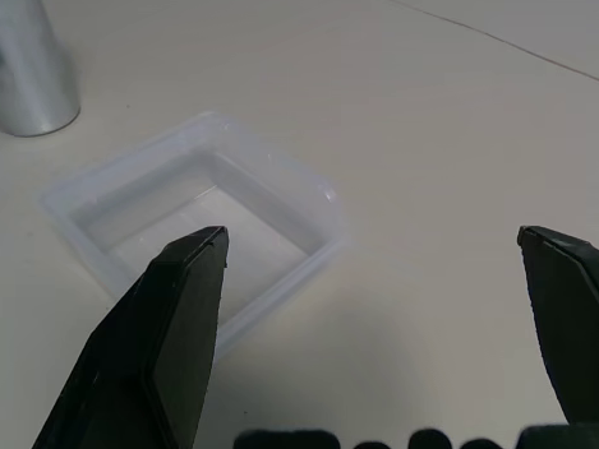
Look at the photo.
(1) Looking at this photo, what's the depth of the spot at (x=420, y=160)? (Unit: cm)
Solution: Seen from the camera, the spot at (x=420, y=160) lies at a depth of 33.5 centimeters.
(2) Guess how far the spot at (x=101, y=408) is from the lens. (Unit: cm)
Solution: The spot at (x=101, y=408) appears at a camera distance of 7.2 centimeters.
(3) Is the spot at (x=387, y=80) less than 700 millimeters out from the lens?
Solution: yes
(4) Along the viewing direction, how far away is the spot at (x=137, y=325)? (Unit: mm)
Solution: Relative to the camera, the spot at (x=137, y=325) sits at a depth of 86 millimeters.
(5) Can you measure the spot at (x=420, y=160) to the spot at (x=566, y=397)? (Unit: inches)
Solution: A string stretched from the spot at (x=420, y=160) to the spot at (x=566, y=397) would measure 10.0 inches.
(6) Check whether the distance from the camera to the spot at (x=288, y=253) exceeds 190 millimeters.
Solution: yes
